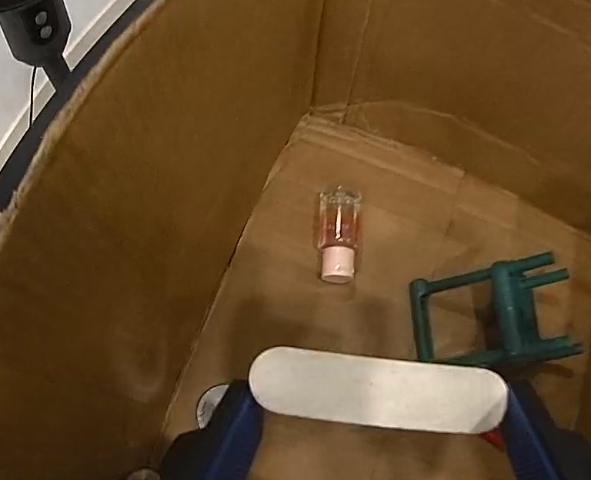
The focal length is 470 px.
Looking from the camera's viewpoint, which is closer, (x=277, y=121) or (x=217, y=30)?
(x=217, y=30)

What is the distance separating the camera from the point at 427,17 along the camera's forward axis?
0.24 m

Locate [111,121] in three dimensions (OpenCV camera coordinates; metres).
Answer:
(-0.053, -0.033, 0.124)

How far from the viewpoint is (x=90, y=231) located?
0.433 feet

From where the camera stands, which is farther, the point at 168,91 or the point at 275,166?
the point at 275,166

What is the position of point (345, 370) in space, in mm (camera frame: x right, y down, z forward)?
(11, 31, 108)

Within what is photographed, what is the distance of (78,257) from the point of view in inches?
5.08

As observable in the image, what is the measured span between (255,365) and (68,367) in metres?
0.07

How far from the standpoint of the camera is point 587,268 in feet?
1.04

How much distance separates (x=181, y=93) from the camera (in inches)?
6.17

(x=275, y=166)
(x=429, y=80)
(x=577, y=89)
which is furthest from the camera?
(x=275, y=166)

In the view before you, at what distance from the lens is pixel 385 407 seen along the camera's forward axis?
0.345 feet

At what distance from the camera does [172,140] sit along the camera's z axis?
0.544ft

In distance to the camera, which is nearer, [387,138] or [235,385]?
[235,385]

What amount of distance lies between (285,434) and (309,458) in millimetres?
21

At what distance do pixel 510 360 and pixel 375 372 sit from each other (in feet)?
0.58

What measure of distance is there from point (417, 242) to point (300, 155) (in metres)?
0.10

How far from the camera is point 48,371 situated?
126 millimetres

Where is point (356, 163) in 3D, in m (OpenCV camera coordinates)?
(0.044, -0.056, 0.339)

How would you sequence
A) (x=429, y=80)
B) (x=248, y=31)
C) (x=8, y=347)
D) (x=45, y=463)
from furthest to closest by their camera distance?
(x=429, y=80)
(x=248, y=31)
(x=45, y=463)
(x=8, y=347)

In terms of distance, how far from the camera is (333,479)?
26.0cm

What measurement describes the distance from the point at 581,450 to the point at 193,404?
0.24m

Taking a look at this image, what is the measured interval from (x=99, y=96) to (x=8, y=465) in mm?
104
